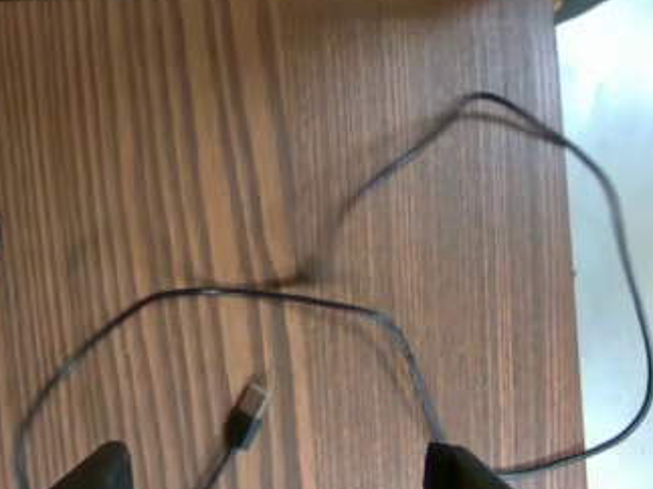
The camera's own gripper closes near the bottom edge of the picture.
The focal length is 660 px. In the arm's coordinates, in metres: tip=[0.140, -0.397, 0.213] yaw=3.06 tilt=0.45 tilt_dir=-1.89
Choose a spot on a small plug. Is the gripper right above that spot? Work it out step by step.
Small plug: pixel (247, 415)
Spot straight below the gripper: (237, 312)
Offset right in the image ≈ 0.004 m
Offset up in the image ≈ -0.049 m
Image right, in the arm's axes = (cos(yaw), sin(yaw)) = (cos(3.06), sin(3.06)) = (-0.997, 0.082)
Image up, in the arm's axes = (-sin(yaw), cos(yaw)) = (-0.082, -0.997)
Move = offset right × image right + offset up × image up = 0.004 × (-0.997, 0.082) + (-0.049) × (-0.082, -0.997) = (0.000, 0.049) m
New position = tip + move = (0.140, -0.397) + (0.000, 0.049) = (0.140, -0.348) m
Length of the move = √(0.000² + 0.049²) = 0.049 m
Lined up (within 0.02 m)? 0.049 ≥ 0.02, so no
